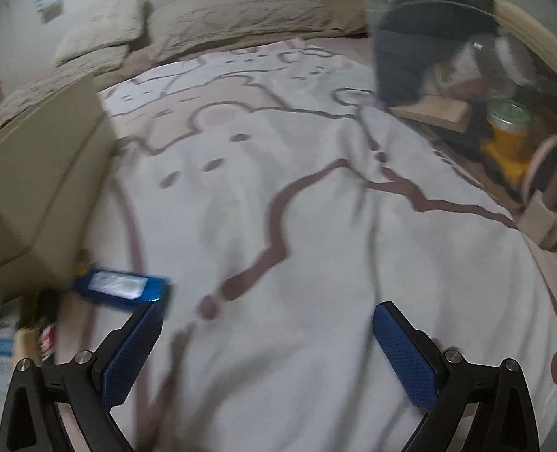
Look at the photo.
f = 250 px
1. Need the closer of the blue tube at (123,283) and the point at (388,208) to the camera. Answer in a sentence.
Of the point at (388,208) and the blue tube at (123,283), the one nearer the lens is the blue tube at (123,283).
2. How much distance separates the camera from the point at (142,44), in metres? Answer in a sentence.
The camera sees the point at (142,44) at a depth of 0.670m.
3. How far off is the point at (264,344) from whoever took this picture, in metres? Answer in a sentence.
From the viewpoint of this photo, the point at (264,344) is 0.107m away.
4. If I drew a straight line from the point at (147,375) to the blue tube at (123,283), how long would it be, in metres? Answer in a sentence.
A straight line from the point at (147,375) to the blue tube at (123,283) would be 0.061m long.
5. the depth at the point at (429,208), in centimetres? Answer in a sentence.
The z-distance from the camera to the point at (429,208) is 15.4cm.
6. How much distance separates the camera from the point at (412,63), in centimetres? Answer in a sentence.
The point at (412,63) lies at roughly 22.2cm from the camera.
